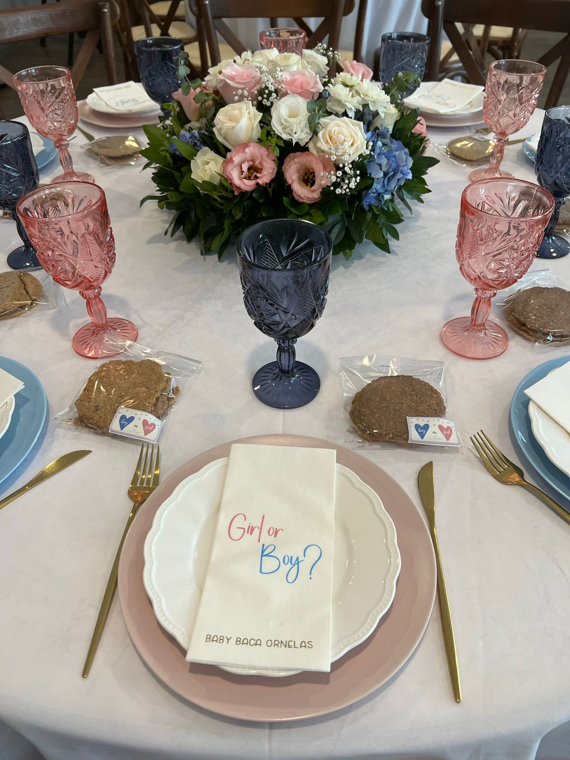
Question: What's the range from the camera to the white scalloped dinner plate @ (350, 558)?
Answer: 66.0 cm.

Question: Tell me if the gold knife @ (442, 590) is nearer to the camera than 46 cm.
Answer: No.

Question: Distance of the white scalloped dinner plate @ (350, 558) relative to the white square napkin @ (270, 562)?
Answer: 7.1 cm.

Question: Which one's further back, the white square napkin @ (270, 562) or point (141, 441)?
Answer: Point (141, 441).

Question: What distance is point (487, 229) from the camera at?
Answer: 84.3 cm.

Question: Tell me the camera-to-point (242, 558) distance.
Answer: 65.8 cm.

